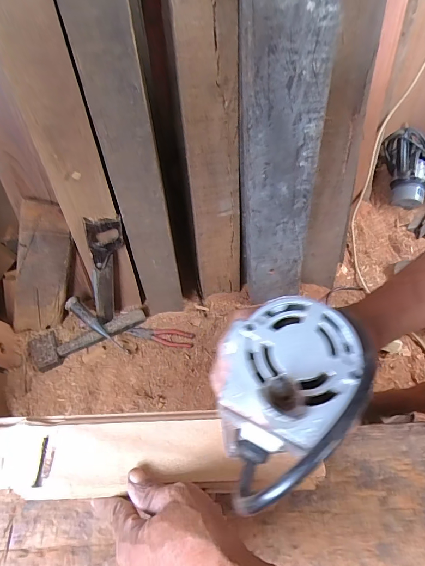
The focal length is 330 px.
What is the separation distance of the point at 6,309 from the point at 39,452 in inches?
31.79

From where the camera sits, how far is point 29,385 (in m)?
0.892

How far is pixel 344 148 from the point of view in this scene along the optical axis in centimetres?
82.4

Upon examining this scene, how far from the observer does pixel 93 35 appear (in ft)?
1.716

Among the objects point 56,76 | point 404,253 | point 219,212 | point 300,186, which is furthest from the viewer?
point 404,253

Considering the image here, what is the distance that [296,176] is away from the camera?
71.9 centimetres

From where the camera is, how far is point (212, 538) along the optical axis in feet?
0.725

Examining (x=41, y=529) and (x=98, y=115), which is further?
(x=98, y=115)

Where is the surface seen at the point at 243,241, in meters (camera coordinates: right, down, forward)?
(0.088, -0.119, 0.953)

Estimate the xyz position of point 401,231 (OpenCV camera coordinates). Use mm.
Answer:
(667, -184, 1176)

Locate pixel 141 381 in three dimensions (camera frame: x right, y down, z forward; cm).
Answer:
(-20.1, 27.8, 94.1)

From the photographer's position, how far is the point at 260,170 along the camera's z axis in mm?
703

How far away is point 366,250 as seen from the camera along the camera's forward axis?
1.140 m

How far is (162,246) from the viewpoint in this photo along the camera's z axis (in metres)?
0.842

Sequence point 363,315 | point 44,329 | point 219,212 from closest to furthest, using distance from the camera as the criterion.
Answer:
point 363,315 < point 219,212 < point 44,329

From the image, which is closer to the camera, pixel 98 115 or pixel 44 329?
pixel 98 115

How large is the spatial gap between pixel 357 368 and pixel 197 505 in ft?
0.536

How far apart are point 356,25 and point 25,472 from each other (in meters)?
0.963

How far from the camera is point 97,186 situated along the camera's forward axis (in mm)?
760

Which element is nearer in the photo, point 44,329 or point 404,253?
point 44,329

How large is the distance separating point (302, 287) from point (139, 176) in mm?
602

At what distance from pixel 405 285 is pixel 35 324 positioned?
0.964 meters

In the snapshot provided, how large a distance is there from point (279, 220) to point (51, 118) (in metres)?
0.526
